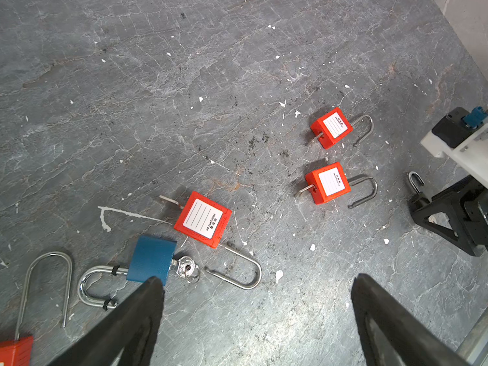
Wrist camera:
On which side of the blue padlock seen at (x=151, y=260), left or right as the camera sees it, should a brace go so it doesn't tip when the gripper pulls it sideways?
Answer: right
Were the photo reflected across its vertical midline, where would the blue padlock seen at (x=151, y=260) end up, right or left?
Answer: right
